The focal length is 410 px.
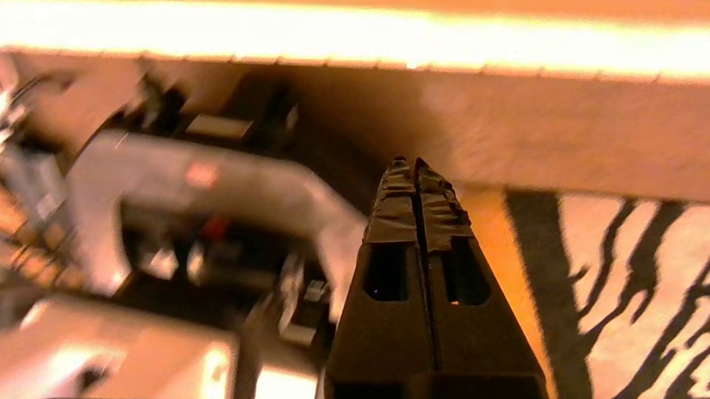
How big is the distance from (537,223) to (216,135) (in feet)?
1.835

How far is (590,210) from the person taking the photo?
0.688 meters

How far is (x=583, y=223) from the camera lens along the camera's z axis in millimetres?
704

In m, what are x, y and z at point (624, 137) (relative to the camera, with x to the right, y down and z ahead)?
(0.414, -0.096, 0.605)

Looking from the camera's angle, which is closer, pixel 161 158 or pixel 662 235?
pixel 161 158

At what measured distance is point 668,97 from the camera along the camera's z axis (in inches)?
21.89

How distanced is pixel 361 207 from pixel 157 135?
248 mm

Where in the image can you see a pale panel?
(601, 133)

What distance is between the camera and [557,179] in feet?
2.210

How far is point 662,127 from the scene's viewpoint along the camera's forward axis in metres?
0.584

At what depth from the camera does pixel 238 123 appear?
0.526 meters

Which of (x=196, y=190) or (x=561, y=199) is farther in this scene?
(x=561, y=199)

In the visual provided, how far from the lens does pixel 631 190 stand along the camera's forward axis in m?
0.655

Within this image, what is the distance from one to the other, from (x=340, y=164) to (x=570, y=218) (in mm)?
453

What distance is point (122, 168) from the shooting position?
1.640 feet

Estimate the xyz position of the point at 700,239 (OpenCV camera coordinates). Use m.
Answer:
(0.586, 0.067, 0.661)

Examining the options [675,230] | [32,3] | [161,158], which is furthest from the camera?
[675,230]

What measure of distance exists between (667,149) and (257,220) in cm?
61.5
